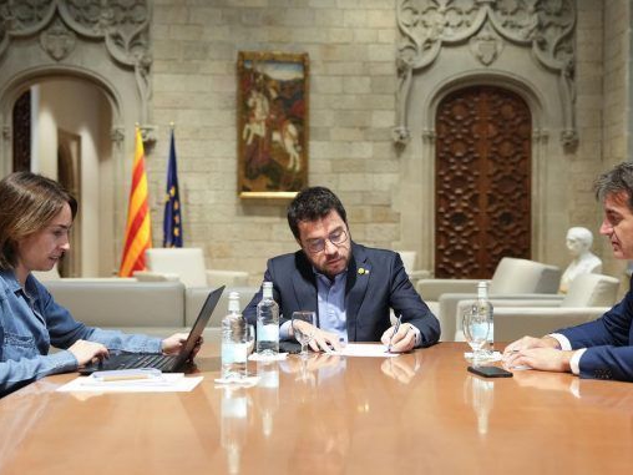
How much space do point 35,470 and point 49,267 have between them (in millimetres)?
1164

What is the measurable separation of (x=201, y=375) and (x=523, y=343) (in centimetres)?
102

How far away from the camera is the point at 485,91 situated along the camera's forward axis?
11560mm

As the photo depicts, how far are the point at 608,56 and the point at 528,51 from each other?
0.93 metres

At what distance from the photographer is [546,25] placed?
37.4 feet

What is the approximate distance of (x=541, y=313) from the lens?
5.62 metres

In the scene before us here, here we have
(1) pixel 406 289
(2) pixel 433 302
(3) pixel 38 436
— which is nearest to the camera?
(3) pixel 38 436

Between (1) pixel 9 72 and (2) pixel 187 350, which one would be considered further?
(1) pixel 9 72

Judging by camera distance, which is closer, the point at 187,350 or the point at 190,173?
the point at 187,350

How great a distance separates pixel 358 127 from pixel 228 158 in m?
1.58

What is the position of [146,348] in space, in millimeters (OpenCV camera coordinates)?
(-573, 374, 3256)

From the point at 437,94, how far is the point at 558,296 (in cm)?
501

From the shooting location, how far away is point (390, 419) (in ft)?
7.03

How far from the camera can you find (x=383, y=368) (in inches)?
114

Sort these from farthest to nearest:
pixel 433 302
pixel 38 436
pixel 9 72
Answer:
pixel 9 72
pixel 433 302
pixel 38 436

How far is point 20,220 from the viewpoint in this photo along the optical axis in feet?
8.97

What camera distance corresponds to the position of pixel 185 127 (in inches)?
446

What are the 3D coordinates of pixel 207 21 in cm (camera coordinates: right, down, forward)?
(-128, -253, 1131)

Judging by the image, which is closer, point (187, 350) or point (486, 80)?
point (187, 350)

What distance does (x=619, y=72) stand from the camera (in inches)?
415

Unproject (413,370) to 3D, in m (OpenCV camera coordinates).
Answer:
(0.29, 0.40, 2.85)

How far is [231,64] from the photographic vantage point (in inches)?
446

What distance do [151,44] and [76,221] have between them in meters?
3.80
